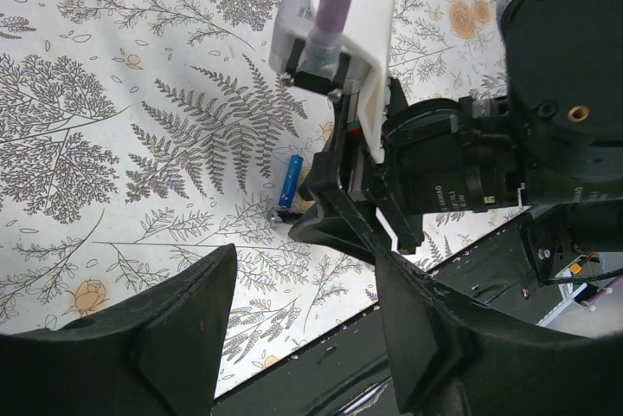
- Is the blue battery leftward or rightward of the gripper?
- Left
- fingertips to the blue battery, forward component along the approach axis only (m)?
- 0.140 m
